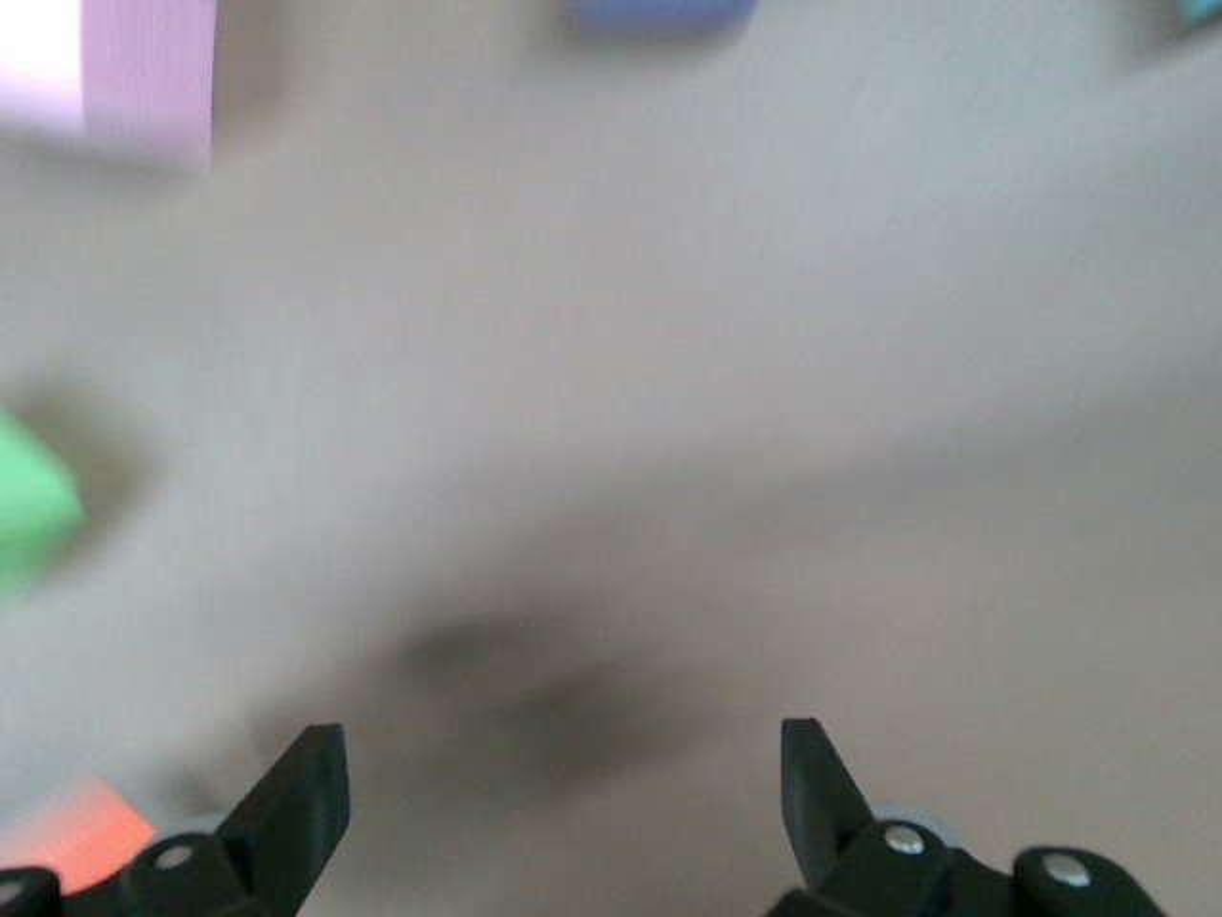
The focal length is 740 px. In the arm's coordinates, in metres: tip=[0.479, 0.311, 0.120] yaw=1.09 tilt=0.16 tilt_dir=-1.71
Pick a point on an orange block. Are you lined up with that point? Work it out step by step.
Orange block: pixel (86, 854)
Where the gripper would land: (632, 561)
Offset right in the picture ≈ -0.259 m
Offset up in the picture ≈ -0.151 m
Picture right, in the arm's axes = (cos(yaw), sin(yaw)) = (cos(1.09), sin(1.09)) = (0.462, 0.887)
Picture up, in the arm's axes = (-sin(yaw), cos(yaw)) = (-0.887, 0.462)
Move = offset right × picture right + offset up × picture up = -0.259 × (0.462, 0.887) + (-0.151) × (-0.887, 0.462) = (0.014, -0.299) m
Target = tip + move = (0.479, 0.311) + (0.014, -0.299) = (0.493, 0.012) m
Length of the move = √(0.014² + (-0.299)²) = 0.299 m
Lined up (within 0.02 m)? 0.299 ≥ 0.02, so no
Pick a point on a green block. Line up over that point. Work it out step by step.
Green block: pixel (41, 501)
Where the gripper would land: (632, 561)
Offset right in the picture ≈ -0.247 m
Offset up in the picture ≈ 0.022 m
Picture right, in the arm's axes = (cos(yaw), sin(yaw)) = (cos(1.09), sin(1.09)) = (0.462, 0.887)
Picture up, in the arm's axes = (-sin(yaw), cos(yaw)) = (-0.887, 0.462)
Move = offset right × picture right + offset up × picture up = -0.247 × (0.462, 0.887) + 0.022 × (-0.887, 0.462) = (-0.134, -0.209) m
Target = tip + move = (0.479, 0.311) + (-0.134, -0.209) = (0.345, 0.102) m
Length of the move = √((-0.134)² + (-0.209)²) = 0.248 m
Lined up before the move (within 0.02 m)? 0.248 ≥ 0.02, so no
